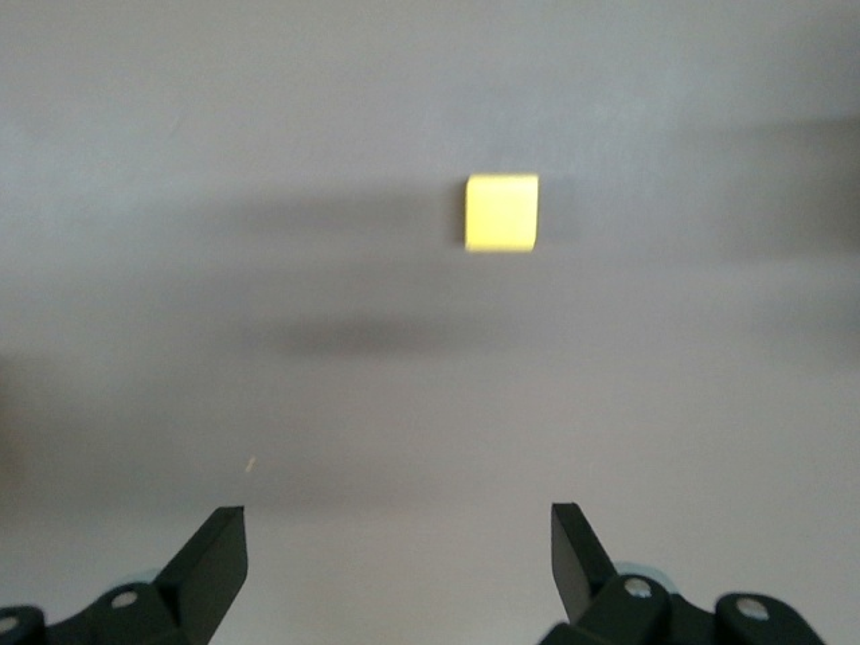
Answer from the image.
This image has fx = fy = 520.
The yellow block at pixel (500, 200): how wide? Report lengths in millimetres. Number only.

50

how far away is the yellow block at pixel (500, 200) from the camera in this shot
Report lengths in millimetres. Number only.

366

